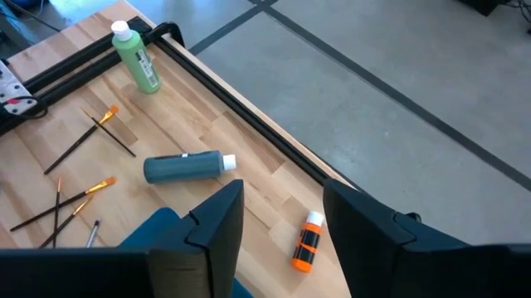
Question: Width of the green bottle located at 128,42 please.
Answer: It's about 4.8 centimetres across.

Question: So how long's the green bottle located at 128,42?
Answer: Estimated 16.2 centimetres.

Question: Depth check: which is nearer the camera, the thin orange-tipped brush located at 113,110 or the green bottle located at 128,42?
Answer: The green bottle, I think.

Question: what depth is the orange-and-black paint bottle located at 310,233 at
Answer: 45.7 centimetres, roughly.

